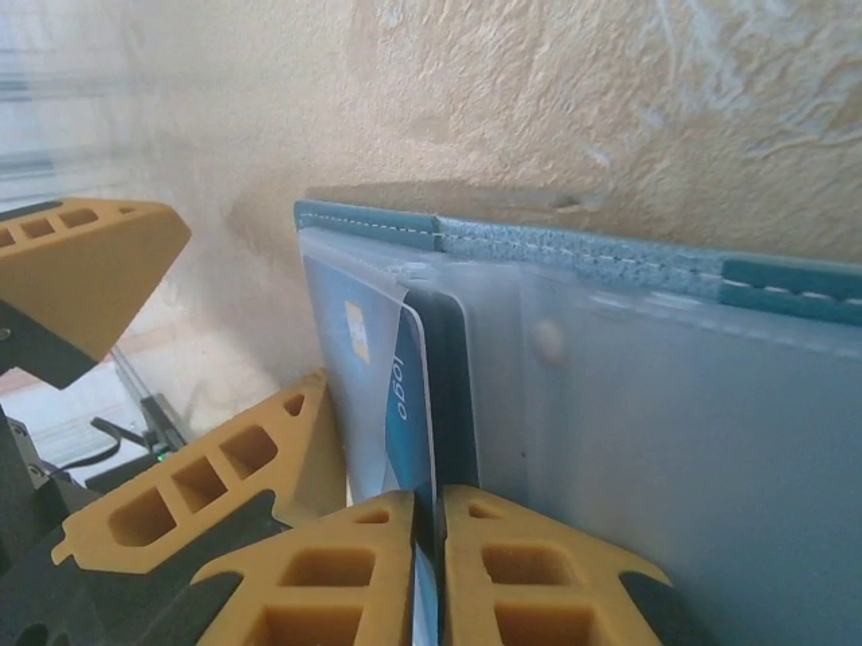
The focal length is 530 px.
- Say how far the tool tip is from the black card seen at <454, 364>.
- The black card seen at <454, 364> is 2.8cm away.
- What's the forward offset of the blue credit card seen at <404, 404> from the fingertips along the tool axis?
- Roughly 0.9cm ahead of the tips.
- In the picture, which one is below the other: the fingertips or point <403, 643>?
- In the picture, point <403, 643> is below the fingertips.
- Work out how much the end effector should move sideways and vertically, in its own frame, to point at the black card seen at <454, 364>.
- Move the gripper 0.4cm to the right and 2.6cm up.
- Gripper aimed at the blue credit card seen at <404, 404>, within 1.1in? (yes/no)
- yes
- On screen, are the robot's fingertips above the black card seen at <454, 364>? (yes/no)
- No.
